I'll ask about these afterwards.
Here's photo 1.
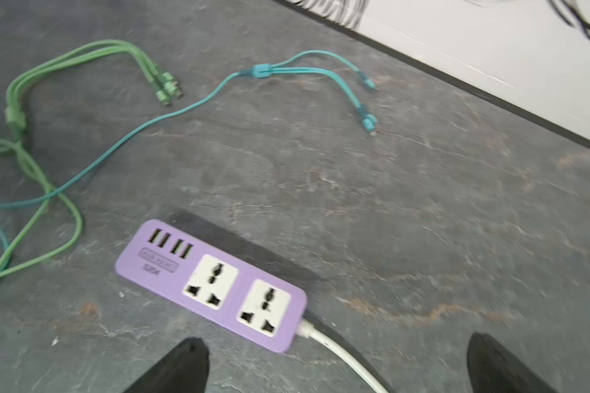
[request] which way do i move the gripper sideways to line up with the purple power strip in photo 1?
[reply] Left.
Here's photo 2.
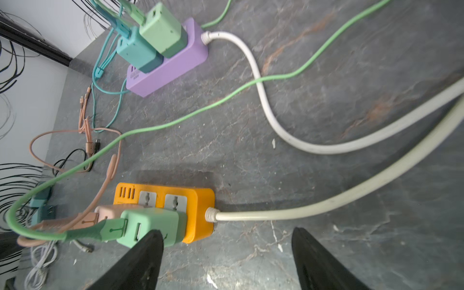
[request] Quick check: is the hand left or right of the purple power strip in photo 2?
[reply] Right.
